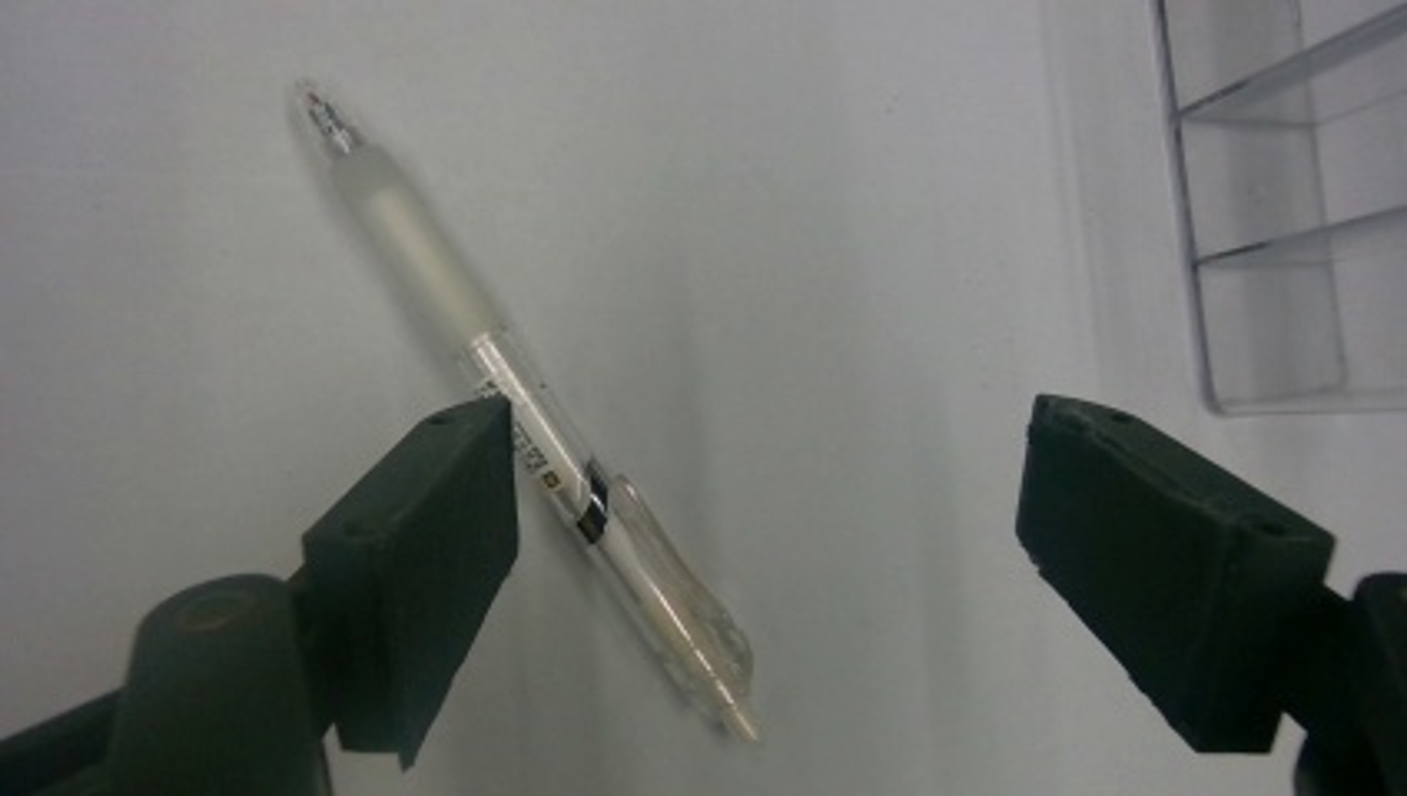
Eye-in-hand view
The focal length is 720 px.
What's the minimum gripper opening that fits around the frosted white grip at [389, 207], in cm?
1.1 cm.
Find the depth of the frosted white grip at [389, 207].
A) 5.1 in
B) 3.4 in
A
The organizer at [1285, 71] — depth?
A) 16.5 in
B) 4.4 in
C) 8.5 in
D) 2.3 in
C
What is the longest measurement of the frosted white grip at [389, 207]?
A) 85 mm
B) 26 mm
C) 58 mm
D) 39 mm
D
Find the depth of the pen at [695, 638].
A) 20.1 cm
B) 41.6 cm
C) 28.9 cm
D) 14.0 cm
D
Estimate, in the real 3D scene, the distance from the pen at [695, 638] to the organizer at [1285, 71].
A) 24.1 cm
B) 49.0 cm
A
